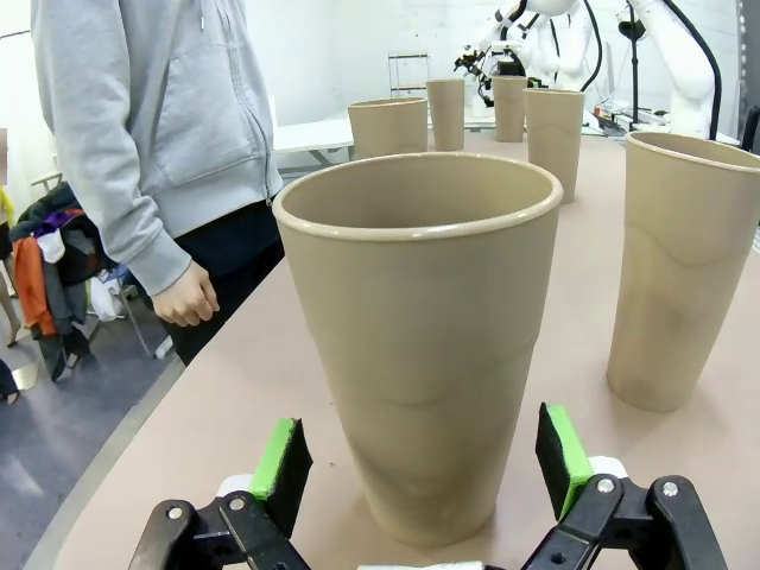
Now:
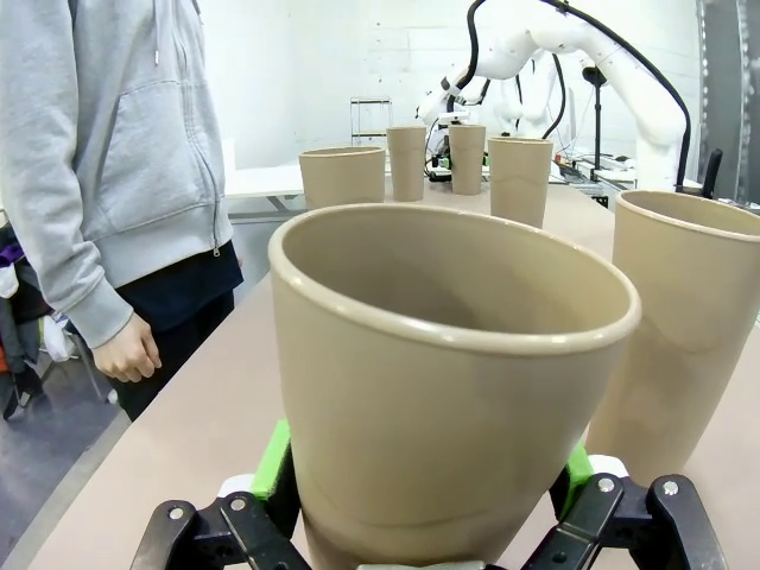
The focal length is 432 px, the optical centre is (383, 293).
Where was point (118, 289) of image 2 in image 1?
[176, 239]
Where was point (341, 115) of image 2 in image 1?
[379, 70]
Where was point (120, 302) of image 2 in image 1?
[179, 251]
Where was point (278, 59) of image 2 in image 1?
[312, 18]
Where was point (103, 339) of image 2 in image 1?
[163, 286]
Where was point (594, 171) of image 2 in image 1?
[632, 125]
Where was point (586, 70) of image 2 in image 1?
[621, 24]
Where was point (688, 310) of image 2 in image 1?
[689, 232]
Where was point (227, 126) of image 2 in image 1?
[265, 85]
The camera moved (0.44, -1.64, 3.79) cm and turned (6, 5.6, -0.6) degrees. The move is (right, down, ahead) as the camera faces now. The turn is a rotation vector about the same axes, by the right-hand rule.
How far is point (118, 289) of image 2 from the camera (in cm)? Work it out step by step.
Match in image 1: (176, 239)
Lens distortion: too large to triangulate
Depth by eye ≈ 51.4 cm
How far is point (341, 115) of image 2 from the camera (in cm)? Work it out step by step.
Match in image 1: (379, 70)
Lens distortion: too large to triangulate
Depth by eye ≈ 351.9 cm
